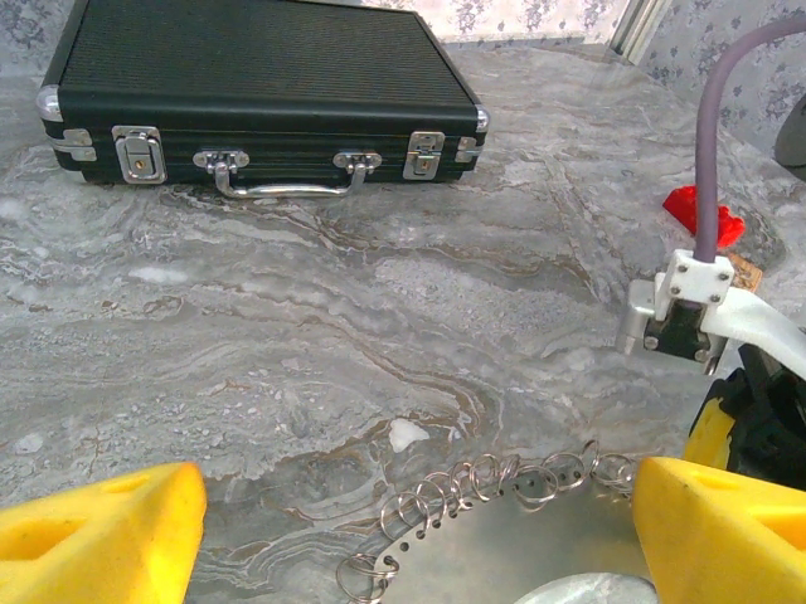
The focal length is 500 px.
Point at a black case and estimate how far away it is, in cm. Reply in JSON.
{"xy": [290, 97], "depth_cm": 33.3}
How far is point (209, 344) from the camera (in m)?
0.280
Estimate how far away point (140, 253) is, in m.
0.311
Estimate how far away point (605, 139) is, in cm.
53.2
